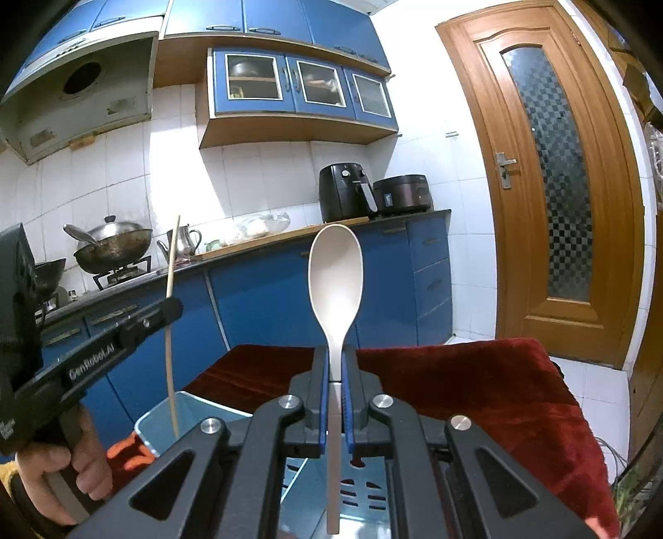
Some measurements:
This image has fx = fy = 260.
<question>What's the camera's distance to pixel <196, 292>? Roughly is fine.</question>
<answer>60 cm</answer>
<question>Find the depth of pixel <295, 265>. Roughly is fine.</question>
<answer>77 cm</answer>
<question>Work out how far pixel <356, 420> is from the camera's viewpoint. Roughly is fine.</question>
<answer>7 cm</answer>
